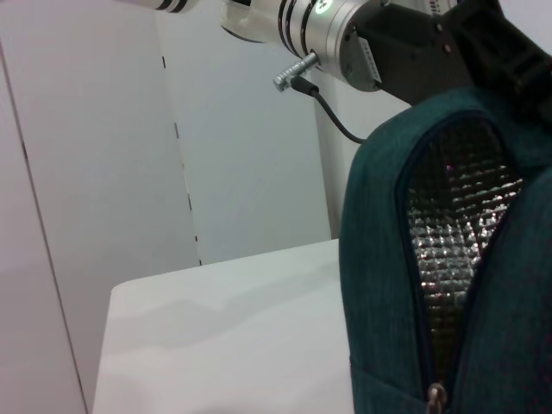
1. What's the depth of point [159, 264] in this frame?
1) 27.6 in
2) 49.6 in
2)
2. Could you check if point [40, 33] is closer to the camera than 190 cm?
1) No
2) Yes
2)
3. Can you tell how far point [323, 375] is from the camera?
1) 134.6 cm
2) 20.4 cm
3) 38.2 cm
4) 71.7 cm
3)
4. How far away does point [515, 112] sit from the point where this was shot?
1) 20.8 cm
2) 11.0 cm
1)
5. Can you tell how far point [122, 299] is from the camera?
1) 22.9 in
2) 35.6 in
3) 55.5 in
1)
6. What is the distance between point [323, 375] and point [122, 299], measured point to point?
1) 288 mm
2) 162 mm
1)
